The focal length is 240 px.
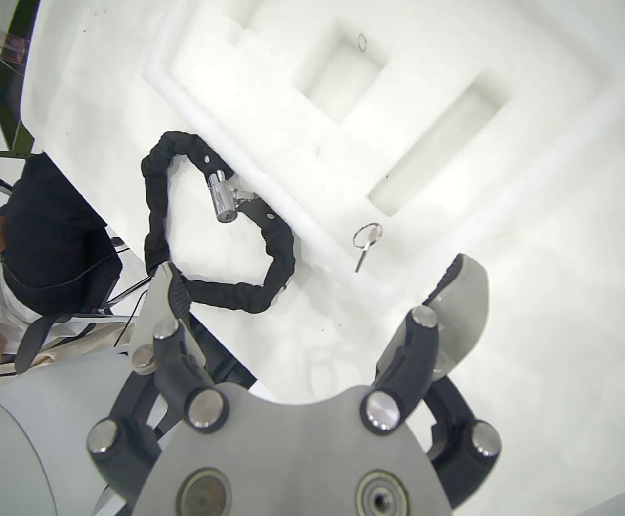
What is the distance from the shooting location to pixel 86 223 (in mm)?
476

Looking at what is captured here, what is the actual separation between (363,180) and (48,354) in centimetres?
97.1

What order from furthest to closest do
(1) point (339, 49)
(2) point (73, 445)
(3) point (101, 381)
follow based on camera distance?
(3) point (101, 381) > (2) point (73, 445) > (1) point (339, 49)

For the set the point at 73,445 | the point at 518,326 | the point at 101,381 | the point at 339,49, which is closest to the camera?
the point at 339,49

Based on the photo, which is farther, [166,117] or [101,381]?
[101,381]

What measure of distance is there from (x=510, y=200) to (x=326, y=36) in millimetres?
161

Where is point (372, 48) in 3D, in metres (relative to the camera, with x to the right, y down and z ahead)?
(0.046, -0.133, 0.143)

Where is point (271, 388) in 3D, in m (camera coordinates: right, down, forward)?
(-0.038, 0.165, 0.282)

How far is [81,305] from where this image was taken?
23.87 inches

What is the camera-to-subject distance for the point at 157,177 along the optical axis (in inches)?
10.37

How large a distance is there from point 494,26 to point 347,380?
29.8 cm

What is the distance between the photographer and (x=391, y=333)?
21.3 centimetres

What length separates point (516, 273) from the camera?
16.6 centimetres

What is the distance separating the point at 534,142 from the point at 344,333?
0.20 m

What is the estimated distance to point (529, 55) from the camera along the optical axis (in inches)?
4.45

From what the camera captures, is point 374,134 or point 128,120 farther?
point 128,120

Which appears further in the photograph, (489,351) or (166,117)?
(166,117)

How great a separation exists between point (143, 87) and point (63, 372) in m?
0.39

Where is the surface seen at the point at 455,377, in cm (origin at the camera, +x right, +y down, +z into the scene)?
(13.6, 11.1, 19.8)

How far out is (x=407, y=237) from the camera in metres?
0.16

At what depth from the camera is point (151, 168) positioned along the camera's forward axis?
251mm

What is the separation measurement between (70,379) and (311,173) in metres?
0.41

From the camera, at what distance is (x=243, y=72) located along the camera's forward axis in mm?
178
